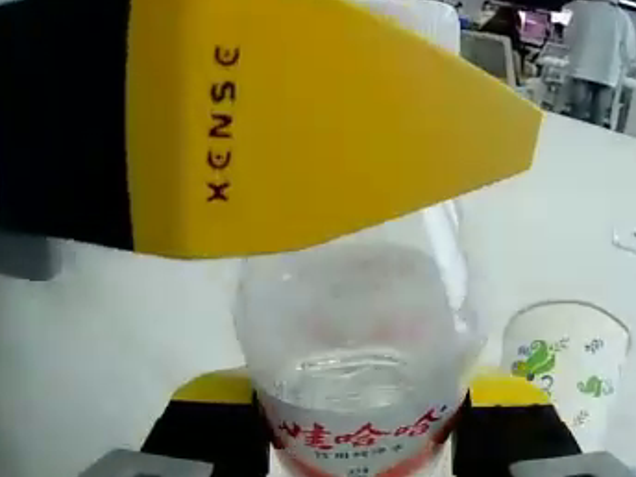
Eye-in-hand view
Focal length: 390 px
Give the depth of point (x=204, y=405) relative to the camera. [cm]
Relative to the camera, point (x=204, y=405) sits at a depth of 8.7 cm.
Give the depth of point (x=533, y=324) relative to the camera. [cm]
Relative to the camera, point (x=533, y=324) sits at a depth of 16.2 cm.
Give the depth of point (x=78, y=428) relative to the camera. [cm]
Relative to the camera, point (x=78, y=428) sits at a depth of 16.6 cm.
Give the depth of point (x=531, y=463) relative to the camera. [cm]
Relative to the camera, point (x=531, y=463) sits at a depth of 6.0 cm.
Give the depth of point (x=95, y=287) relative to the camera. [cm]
Relative to the camera, point (x=95, y=287) sits at a depth of 26.5 cm.
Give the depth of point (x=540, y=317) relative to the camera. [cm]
Relative to the camera, point (x=540, y=317) sits at a depth of 16.1 cm.
